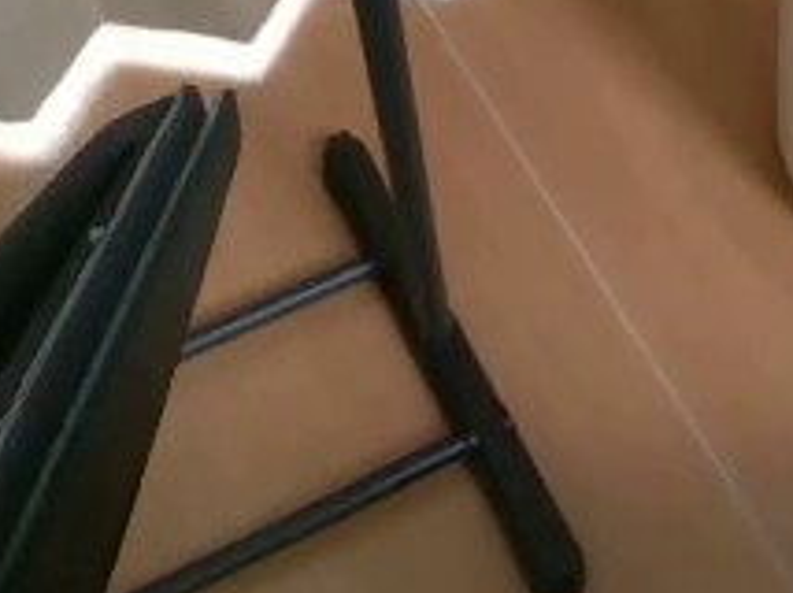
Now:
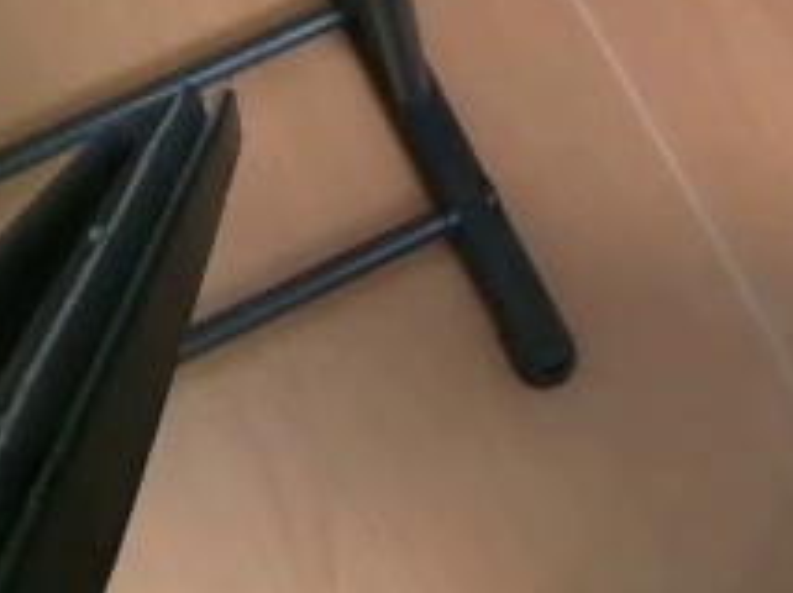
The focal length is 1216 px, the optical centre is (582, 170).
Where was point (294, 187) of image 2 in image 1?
[324, 417]
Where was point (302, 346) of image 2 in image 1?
[330, 567]
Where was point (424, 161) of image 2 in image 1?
[444, 390]
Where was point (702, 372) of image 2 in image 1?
[706, 585]
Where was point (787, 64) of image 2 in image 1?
[772, 303]
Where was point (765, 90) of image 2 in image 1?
[753, 326]
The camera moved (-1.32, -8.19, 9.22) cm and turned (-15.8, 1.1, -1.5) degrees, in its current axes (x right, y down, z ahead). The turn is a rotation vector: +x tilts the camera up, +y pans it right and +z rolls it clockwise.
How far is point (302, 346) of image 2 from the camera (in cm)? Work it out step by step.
Match in image 1: (330, 567)
Lens distortion: small
Without the rotation = (330, 567) rotated by (15.8, -1.1, 1.5) degrees = (313, 213)
Disparity in y = 213 - 346 = -133 px
Pixels from centre = 213 - 170 = 43 px
Depth = (focal length · move down - pixels from centre · move ahead) / disparity = (1216 · (-8.19) - 43 · 9.22) / (-133) = (-9959.04 - 396.46) / (-133) = -10355.5 / (-133) = 77.9 cm
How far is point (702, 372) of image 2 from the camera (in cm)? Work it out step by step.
Match in image 1: (706, 585)
Lens distortion: small
Without the rotation = (706, 585) rotated by (15.8, -1.1, 1.5) degrees = (670, 237)
Disparity in y = 237 - 372 = -135 px
Pixels from centre = 237 - 170 = 67 px
Depth = (focal length · move down - pixels from centre · move ahead) / disparity = (1216 · (-8.19) - 67 · 9.22) / (-135) = (-9959.04 - 617.74) / (-135) = -10576.78 / (-135) = 78.3 cm
